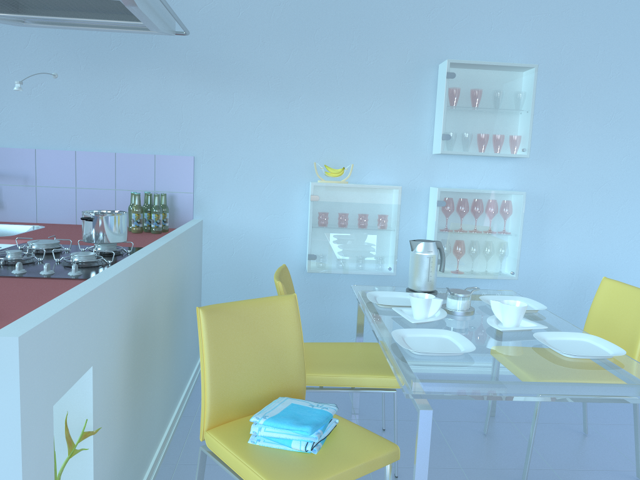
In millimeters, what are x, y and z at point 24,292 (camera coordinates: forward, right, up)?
(1414, -755, -133)

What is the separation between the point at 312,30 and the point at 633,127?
176 cm

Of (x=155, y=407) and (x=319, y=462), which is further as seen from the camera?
(x=155, y=407)

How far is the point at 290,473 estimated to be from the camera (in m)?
1.31

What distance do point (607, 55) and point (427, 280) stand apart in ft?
5.37

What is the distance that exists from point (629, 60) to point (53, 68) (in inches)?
115

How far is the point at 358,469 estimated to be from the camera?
1371mm

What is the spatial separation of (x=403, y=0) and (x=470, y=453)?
2.13 m

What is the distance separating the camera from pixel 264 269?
2.92m

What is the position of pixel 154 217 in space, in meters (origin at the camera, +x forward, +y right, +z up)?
(2.59, -0.78, 0.10)

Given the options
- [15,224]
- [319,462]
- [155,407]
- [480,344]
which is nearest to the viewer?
[319,462]

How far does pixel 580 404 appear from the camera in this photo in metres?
2.72

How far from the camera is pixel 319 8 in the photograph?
2759 mm

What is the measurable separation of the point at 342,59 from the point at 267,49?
1.24 ft

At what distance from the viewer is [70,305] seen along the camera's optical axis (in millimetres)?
1137

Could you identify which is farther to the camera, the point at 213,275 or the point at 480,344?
the point at 213,275

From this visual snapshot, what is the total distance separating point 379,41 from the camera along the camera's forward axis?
110 inches

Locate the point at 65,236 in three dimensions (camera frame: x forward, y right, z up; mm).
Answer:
(2399, -1100, 15)

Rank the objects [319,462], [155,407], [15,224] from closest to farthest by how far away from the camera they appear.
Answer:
[319,462], [155,407], [15,224]

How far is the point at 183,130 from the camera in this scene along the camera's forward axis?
2.80 metres

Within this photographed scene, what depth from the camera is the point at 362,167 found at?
2877 mm

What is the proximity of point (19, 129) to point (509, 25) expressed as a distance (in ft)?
8.26
